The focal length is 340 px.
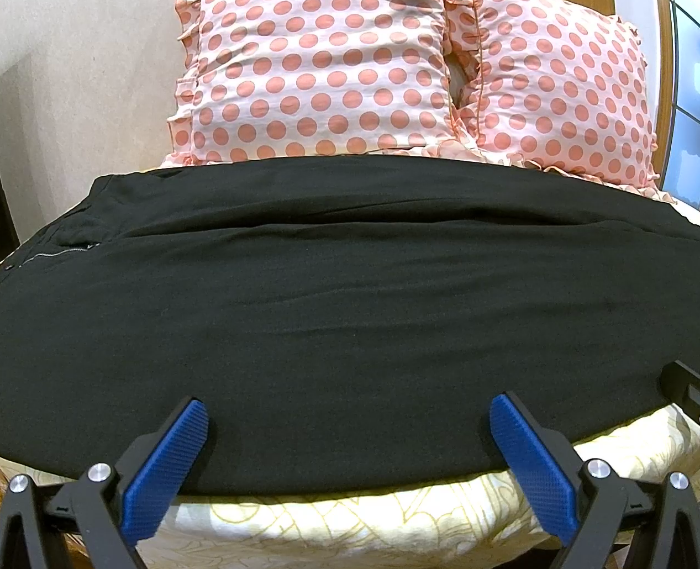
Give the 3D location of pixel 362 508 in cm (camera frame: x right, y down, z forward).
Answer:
(0.4, 6.7, 8.6)

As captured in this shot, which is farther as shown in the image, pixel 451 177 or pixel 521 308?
pixel 451 177

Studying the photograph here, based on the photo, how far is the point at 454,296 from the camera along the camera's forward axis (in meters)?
0.165

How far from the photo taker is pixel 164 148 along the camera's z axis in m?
0.564

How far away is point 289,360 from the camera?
0.131 m

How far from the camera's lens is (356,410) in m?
0.112

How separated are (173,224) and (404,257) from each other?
6.78 inches

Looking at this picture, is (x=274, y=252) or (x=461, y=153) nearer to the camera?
(x=274, y=252)

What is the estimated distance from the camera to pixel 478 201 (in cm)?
24.6

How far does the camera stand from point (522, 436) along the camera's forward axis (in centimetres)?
8.2

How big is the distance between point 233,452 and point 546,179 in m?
0.360

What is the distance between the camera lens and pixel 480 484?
0.088 metres

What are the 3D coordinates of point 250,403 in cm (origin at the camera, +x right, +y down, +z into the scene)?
(-3.6, 4.2, 11.3)

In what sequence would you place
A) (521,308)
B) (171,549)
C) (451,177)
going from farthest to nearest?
(451,177) > (521,308) > (171,549)

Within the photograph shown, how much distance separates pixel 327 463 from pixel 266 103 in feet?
1.548

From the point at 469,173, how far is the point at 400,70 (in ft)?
0.776

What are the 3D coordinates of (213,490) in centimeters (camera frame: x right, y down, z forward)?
(-4.3, 6.3, 8.5)

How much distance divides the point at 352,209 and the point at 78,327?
7.73 inches

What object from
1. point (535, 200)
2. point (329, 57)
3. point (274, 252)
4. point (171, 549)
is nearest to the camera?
point (171, 549)

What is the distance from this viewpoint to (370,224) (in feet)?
0.725

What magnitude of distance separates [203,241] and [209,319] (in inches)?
3.08

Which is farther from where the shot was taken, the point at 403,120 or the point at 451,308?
the point at 403,120

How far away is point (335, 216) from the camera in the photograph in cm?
23.7
